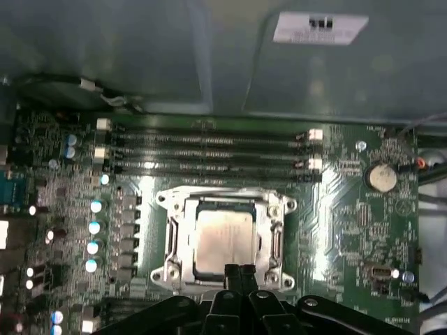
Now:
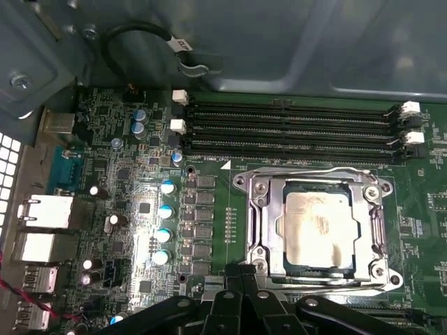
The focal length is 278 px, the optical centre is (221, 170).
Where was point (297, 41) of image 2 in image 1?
[195, 85]
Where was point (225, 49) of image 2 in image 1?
[136, 86]
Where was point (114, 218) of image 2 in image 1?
[51, 233]
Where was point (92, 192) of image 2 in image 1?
[31, 211]
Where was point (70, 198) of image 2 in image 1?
[6, 223]
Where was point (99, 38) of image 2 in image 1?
[14, 85]
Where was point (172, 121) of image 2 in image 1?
[96, 149]
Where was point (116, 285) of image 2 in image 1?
[58, 286]
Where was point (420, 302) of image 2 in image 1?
hidden
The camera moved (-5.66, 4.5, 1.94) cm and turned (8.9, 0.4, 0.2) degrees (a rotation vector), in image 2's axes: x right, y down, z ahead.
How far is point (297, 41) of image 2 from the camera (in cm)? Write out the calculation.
Match in image 1: (195, 85)
Lens distortion: small
With the camera's turn undone = (195, 85) rotated by (-8.9, -0.4, -0.2) degrees = (194, 130)
Parallax in x = 194 - 297 = -103 px
Pixels from centre = 194 - 221 = -27 px
Depth = (focal length · move right - pixels from centre · move ahead) / parallax = (278 · (-5.66) - (-27) · 1.94) / (-103) = (-1573.48 - (-52.38)) / (-103) = -1521.1 / (-103) = 14.8 cm
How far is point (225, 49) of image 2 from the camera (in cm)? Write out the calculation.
Match in image 1: (136, 86)
Lens distortion: small
With the camera's turn undone = (136, 86) rotated by (-8.9, -0.4, -0.2) degrees = (137, 132)
Parallax in x = 137 - 225 = -88 px
Pixels from centre = 137 - 221 = -84 px
Depth = (focal length · move right - pixels from centre · move ahead) / parallax = (278 · (-5.66) - (-84) · 1.94) / (-88) = (-1573.48 - (-162.96)) / (-88) = -1410.52 / (-88) = 16.0 cm
